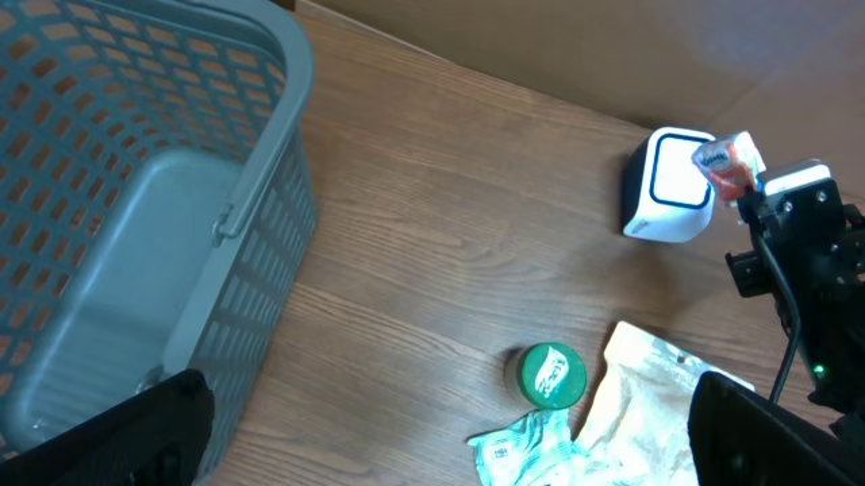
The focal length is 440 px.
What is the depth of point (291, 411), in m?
0.491
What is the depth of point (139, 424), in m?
0.073
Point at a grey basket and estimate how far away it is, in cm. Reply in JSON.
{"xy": [157, 213], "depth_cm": 53.1}
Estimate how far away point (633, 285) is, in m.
0.554
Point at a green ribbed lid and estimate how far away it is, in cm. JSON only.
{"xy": [550, 371], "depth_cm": 43.4}
